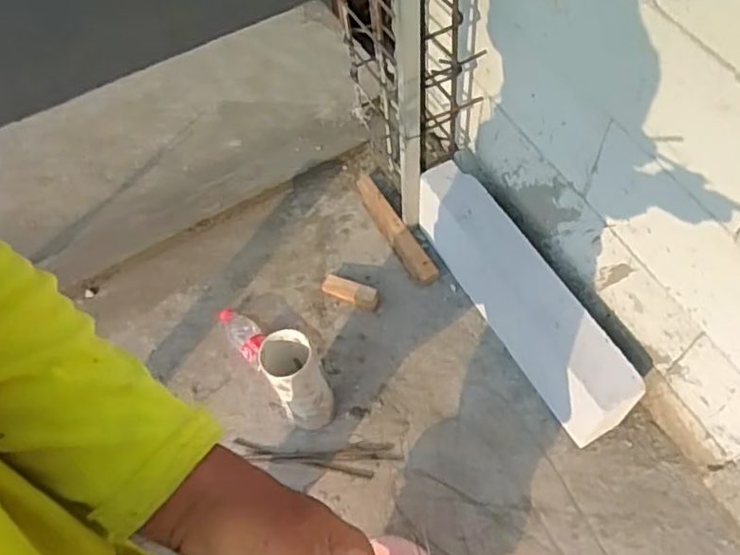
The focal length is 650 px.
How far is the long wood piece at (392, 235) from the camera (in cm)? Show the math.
Endpoints: (357, 179), (432, 282)
Real size: about 30.3 cm
Apparent size = sqrt((432 - 357)^2 + (282 - 179)^2) = 127 px
Distance from the camera = focal length * real size / apparent size = 650 * 30.3 / 127 = 155.1 cm
